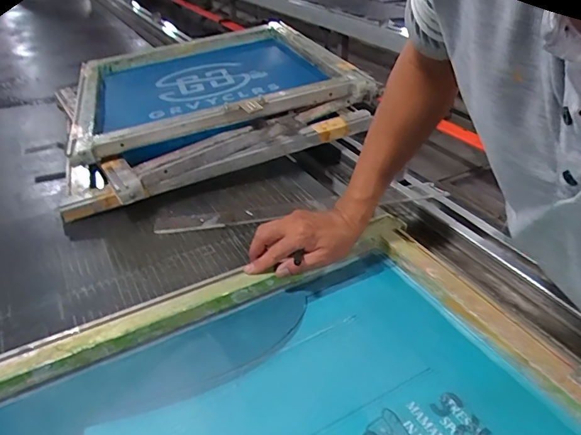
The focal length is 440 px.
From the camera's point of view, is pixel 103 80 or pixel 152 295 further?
pixel 103 80

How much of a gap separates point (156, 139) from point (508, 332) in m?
0.61

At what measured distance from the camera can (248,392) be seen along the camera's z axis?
18.40 inches

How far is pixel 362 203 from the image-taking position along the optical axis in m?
0.58

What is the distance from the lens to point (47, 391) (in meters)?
0.47

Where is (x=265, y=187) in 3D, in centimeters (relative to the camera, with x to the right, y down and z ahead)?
(-4.3, -5.3, 76.8)

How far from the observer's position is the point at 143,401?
465 mm

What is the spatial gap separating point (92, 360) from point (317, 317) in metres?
0.26

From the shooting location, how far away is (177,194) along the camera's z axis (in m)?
0.76

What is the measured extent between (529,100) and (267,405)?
14.28 inches

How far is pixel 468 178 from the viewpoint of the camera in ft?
5.46

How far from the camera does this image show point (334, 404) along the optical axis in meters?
0.45

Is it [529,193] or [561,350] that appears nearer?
[529,193]

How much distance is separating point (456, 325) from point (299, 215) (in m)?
0.23

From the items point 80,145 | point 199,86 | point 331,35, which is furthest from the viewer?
point 331,35

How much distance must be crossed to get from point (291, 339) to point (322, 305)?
0.214ft

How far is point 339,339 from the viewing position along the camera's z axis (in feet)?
1.70

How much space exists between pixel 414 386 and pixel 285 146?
0.46 meters

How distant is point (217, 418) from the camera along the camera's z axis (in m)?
0.45

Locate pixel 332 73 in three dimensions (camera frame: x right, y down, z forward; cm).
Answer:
(8.1, -27.8, 85.8)

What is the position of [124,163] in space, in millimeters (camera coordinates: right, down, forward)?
(-270, -88, 722)

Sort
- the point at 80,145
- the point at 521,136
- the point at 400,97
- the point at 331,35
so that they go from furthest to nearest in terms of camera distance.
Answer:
1. the point at 331,35
2. the point at 80,145
3. the point at 400,97
4. the point at 521,136

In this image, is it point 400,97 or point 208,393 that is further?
point 400,97
